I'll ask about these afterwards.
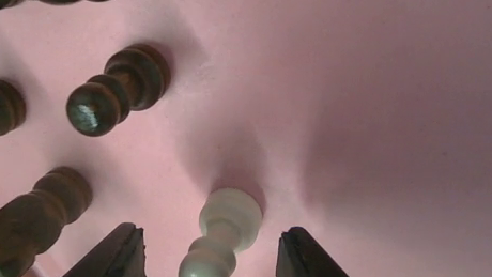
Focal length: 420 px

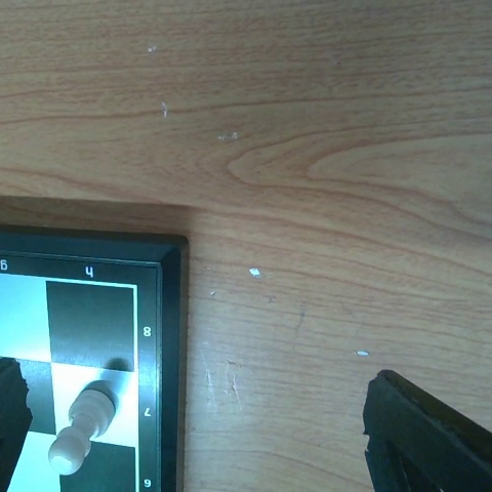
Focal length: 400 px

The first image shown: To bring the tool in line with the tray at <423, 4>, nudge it right.
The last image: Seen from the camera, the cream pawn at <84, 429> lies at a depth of 133 mm.
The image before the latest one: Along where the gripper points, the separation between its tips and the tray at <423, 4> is 10 mm.
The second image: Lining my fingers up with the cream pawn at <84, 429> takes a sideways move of 38 mm to the left.
